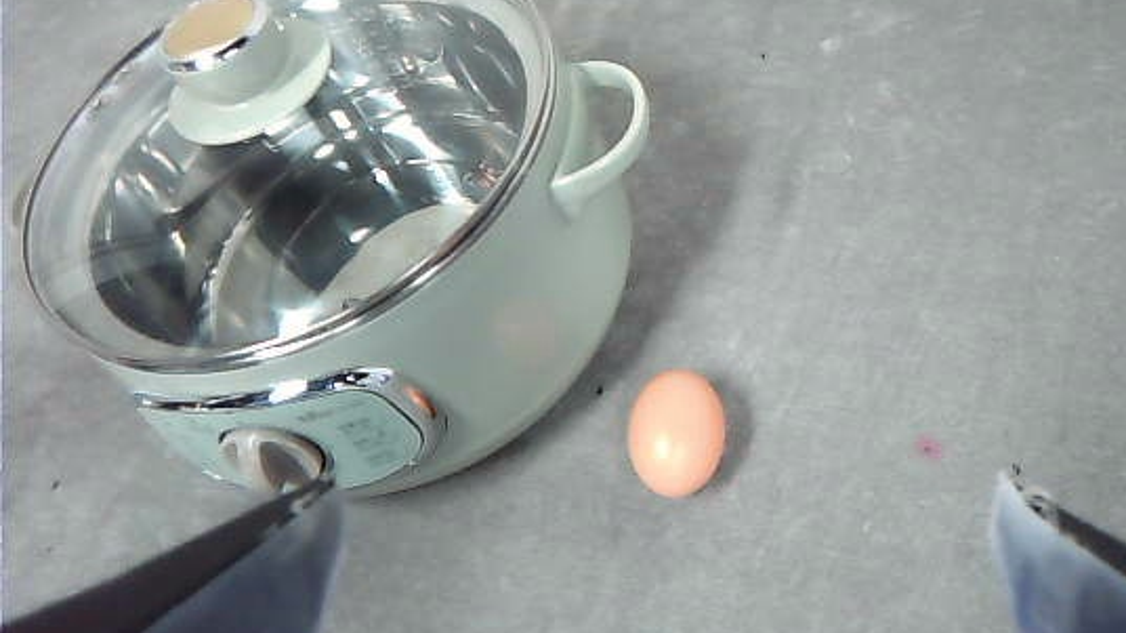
(1) Suppose a life-size photo of the pot at pixel [328, 219] is scaled to the real-world size of the egg at pixel [679, 427]. Does it get reduced?
Solution: yes
(2) If this photo were flipped top to bottom, would the egg at pixel [679, 427] appear to the right or left of the lid?
Solution: right
(3) After applying np.flipud to the image, which would appear higher, the egg at pixel [679, 427] or the lid?
Solution: the egg
(4) If you wanted to hide one of these under the other, which would go on top, the egg at pixel [679, 427] or the pot at pixel [328, 219]?
Solution: the pot
(5) Imagine looking back at the camera from the far side of the scene. Would the egg at pixel [679, 427] be on your right or left compared to the lid?
Solution: left
(6) If a gradient fades the image to black at its bottom edge, which of the lid or the egg at pixel [679, 427] would be dimmed more?
Solution: the egg
